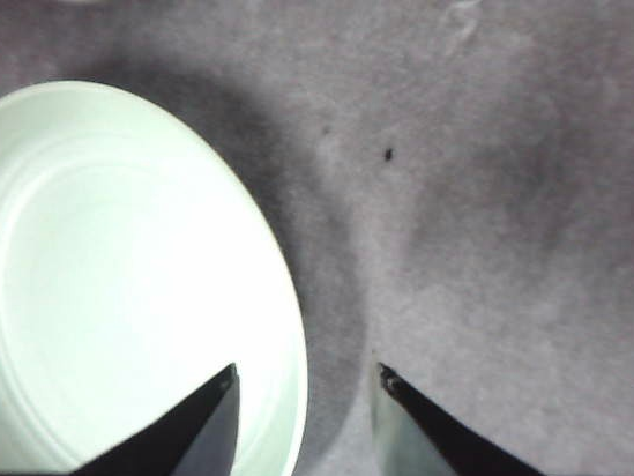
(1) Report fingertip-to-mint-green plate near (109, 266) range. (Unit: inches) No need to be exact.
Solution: roughly 5 inches
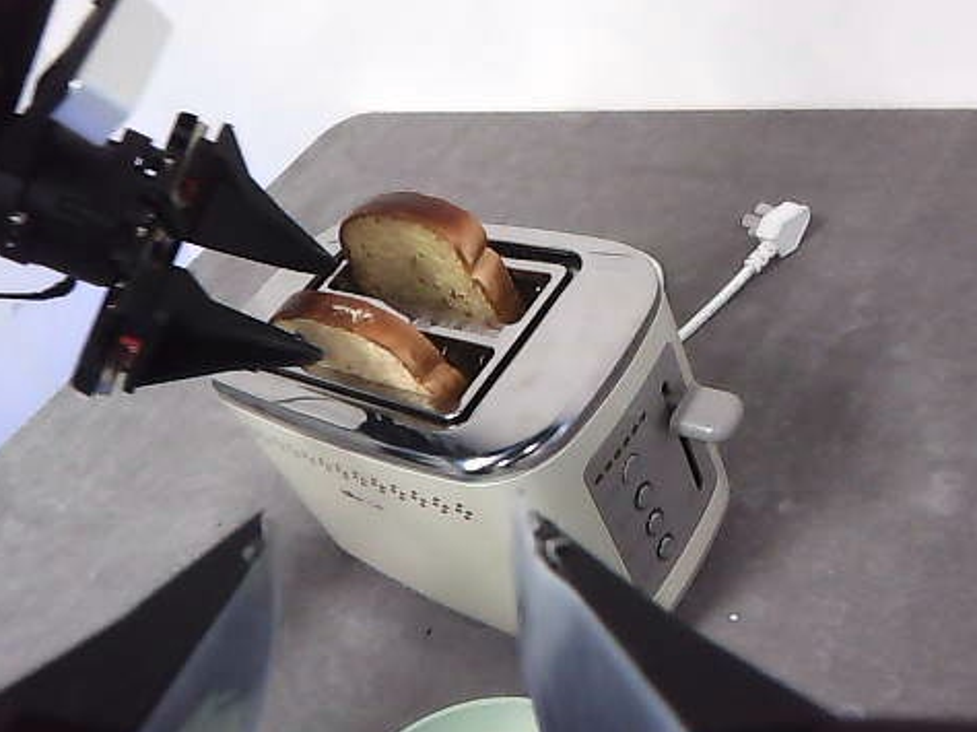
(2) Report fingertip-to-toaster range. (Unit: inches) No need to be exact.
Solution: roughly 11 inches
